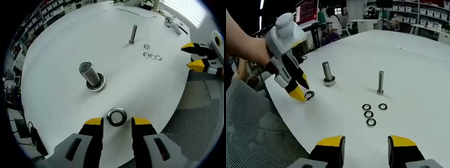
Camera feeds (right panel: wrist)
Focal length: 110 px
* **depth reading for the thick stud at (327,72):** 0.29 m
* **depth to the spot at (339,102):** 0.25 m
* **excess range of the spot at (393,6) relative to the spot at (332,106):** 3.48 m
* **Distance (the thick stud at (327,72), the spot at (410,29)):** 5.05 m
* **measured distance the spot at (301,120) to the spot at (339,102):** 0.10 m
